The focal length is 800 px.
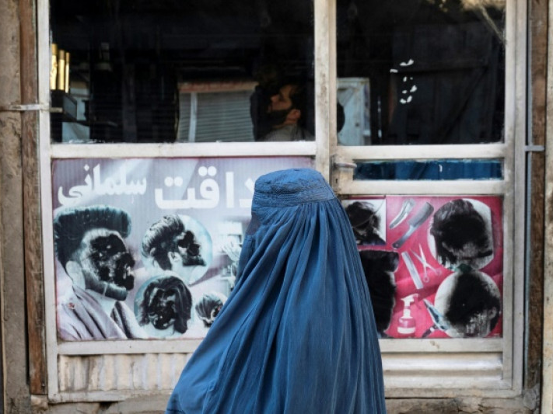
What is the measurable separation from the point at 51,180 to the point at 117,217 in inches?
14.2

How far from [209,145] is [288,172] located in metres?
1.77

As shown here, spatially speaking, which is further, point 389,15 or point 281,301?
point 389,15

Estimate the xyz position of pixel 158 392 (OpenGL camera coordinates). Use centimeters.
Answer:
(-57, -90, -388)

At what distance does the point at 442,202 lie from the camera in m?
3.90

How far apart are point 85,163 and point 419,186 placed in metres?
1.61

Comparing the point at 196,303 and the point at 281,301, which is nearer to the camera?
the point at 281,301

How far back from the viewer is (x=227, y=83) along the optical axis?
406cm

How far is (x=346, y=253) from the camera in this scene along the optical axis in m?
2.03

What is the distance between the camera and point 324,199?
6.74 ft

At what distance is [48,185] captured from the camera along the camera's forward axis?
379cm

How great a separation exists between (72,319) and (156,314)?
1.34ft

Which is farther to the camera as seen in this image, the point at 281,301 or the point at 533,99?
the point at 533,99

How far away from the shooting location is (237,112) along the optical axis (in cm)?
400

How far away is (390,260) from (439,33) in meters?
1.17

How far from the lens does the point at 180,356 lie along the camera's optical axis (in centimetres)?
389

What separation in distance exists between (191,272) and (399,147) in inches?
46.5

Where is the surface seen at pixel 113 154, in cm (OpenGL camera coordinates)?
(-78, 25, -382)

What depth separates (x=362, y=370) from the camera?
2023mm

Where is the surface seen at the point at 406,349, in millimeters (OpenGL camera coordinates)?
(638, -703, -3948)

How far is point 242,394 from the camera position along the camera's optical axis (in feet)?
6.37
